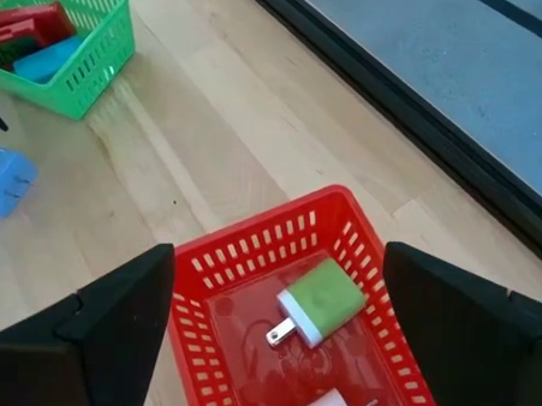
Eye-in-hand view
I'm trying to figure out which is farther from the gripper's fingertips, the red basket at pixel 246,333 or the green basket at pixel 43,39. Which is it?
The green basket.
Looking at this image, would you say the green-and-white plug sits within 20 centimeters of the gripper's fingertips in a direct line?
Yep.
